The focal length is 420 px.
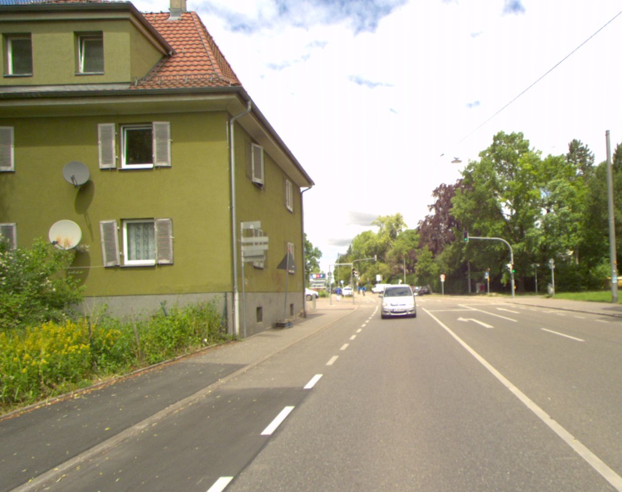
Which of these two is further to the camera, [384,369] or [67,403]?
[384,369]

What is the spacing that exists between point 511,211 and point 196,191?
4013 cm

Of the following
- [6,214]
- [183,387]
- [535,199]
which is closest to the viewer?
[183,387]

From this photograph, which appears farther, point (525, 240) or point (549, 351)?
point (525, 240)

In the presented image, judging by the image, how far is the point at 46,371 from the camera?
6.86 metres

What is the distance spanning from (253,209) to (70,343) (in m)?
7.58

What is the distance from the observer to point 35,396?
6.60 metres

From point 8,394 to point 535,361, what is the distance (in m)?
8.58

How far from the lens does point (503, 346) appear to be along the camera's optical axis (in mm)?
9823

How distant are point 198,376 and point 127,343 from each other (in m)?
1.72

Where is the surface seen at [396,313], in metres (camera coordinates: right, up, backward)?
(3.98, -3.05, -18.55)

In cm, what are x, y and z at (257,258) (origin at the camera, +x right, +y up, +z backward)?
(-136, -38, -1236)

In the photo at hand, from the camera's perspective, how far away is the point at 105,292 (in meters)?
13.1

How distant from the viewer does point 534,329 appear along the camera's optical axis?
12.9 metres

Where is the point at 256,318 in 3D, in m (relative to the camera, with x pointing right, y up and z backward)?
(-1.65, -2.42, -14.37)

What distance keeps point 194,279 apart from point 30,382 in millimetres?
6175

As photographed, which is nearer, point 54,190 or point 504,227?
point 54,190

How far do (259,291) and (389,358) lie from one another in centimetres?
655

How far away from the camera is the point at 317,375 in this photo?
7.90 meters

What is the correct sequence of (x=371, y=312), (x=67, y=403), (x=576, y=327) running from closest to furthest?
(x=67, y=403) → (x=576, y=327) → (x=371, y=312)

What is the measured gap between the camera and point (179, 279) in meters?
12.8

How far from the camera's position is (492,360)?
317 inches

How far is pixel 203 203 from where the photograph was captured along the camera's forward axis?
1282 cm
